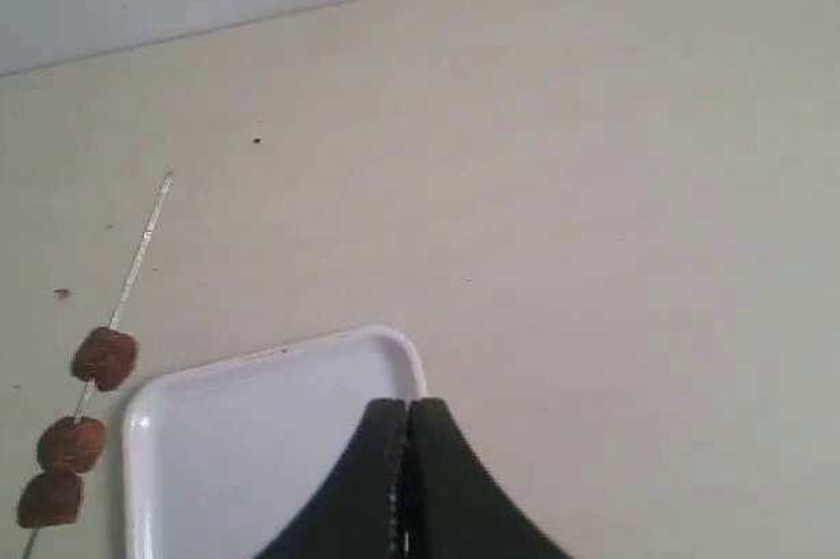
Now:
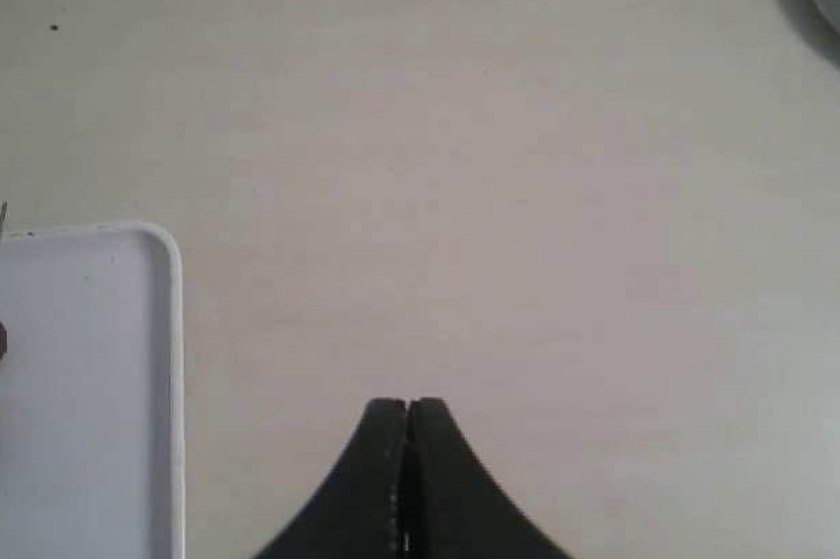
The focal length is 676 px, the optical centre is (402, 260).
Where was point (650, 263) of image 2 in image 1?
out of view
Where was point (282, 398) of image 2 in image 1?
[538, 489]
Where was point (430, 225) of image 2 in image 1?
[649, 299]
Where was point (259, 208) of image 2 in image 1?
[478, 299]
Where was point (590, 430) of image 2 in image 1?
out of view
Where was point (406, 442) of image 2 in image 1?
on the gripper
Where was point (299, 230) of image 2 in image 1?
[520, 317]
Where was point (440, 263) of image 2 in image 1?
[666, 338]
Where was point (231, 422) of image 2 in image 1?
hidden
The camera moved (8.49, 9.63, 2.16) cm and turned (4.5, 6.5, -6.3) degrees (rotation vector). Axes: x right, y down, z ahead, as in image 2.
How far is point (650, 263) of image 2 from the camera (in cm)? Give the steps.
In image 1: out of view, so can't triangulate
Depth ≈ 42.3 cm
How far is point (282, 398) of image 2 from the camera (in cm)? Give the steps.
In image 1: (538, 489)
Lens distortion: small
Without the rotation = (538, 489) rotated by (-4.5, -6.5, 6.3) degrees = (434, 556)
Shift in y = 556 − 398 = 158 px
Pixels from centre = 556 − 260 = 296 px
Depth = (focal length × move down − pixels from centre × move ahead) / shift = (676 × 9.63 − 296 × 2.16) / 158 = (6509.88 − 639.36) / 158 = 5870.52 / 158 = 37.2 cm
